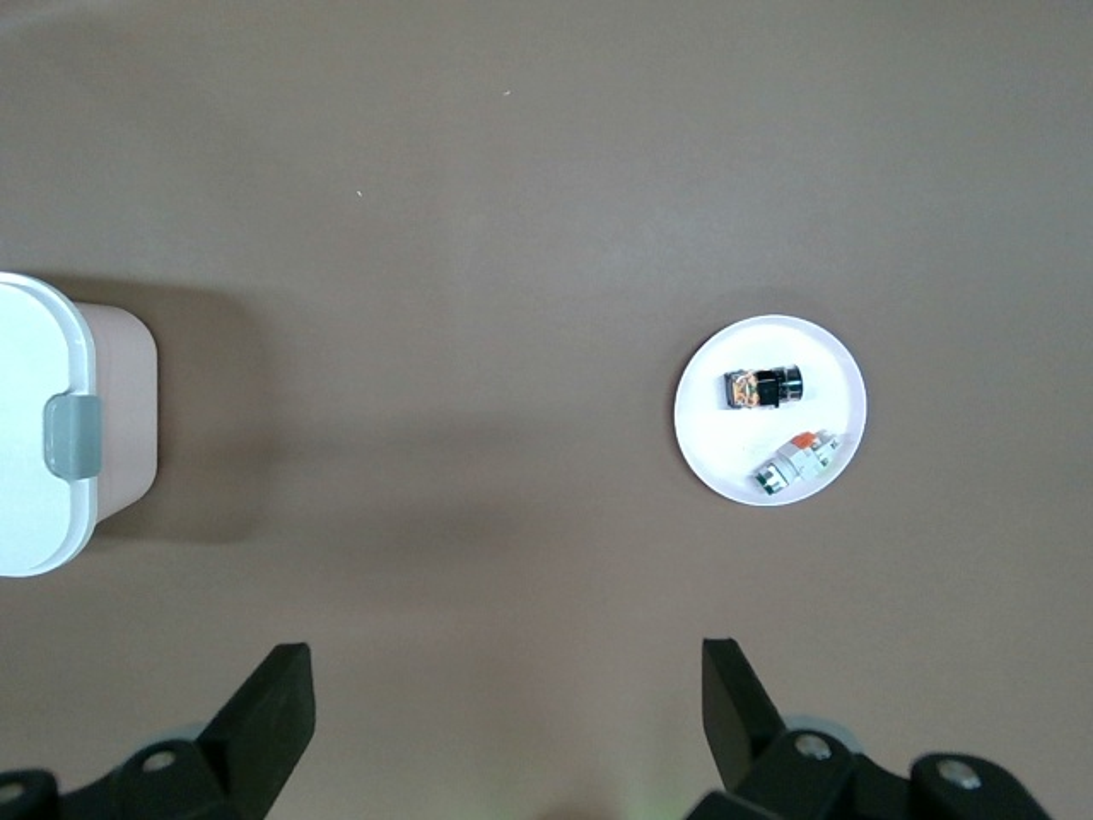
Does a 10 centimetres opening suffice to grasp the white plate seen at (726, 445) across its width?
no
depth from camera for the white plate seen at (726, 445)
Looks like 648 millimetres.
